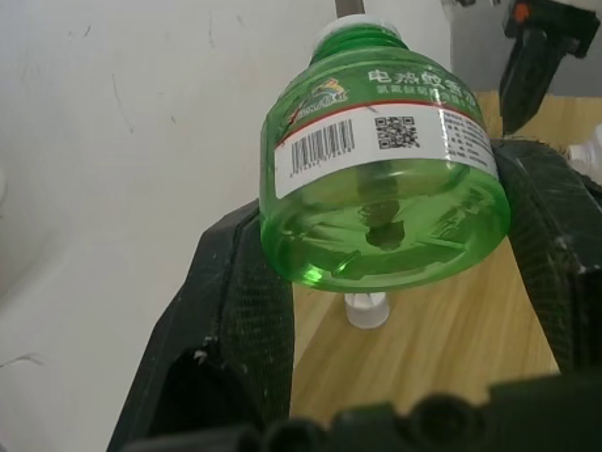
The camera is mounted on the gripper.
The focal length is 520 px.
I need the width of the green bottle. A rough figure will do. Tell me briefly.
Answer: Somewhere near 4 centimetres.
